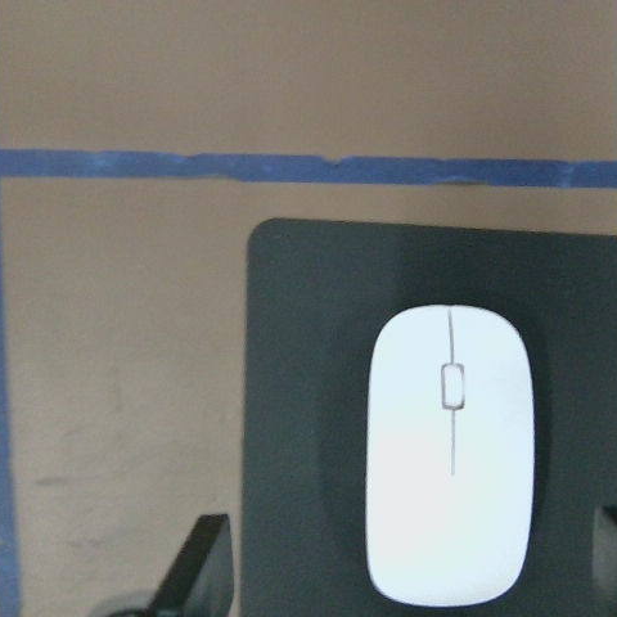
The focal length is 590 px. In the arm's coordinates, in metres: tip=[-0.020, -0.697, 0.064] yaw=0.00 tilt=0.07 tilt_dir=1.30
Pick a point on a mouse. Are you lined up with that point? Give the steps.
Mouse: at (449, 446)
Where the gripper would land: (399, 479)
Offset right in the picture ~ 0.017 m
Offset up in the picture ~ 0.011 m
Picture right, in the arm's axes = (cos(yaw), sin(yaw)) = (cos(0.00), sin(0.00)) = (1.000, 0.000)
Picture up, in the arm's axes = (-sin(yaw), cos(yaw)) = (0.000, 1.000)
Move = offset right * picture right + offset up * picture up = 0.017 * (1.000, 0.000) + 0.011 * (0.000, 1.000) = (0.017, 0.011) m
Goal = tip + move = (-0.020, -0.697) + (0.017, 0.011) = (-0.003, -0.686) m
Length of the move = sqrt(0.017**2 + 0.011**2) = 0.02025 m
Lined up (within 0.02 m)? 0.02025 >= 0.02, so no
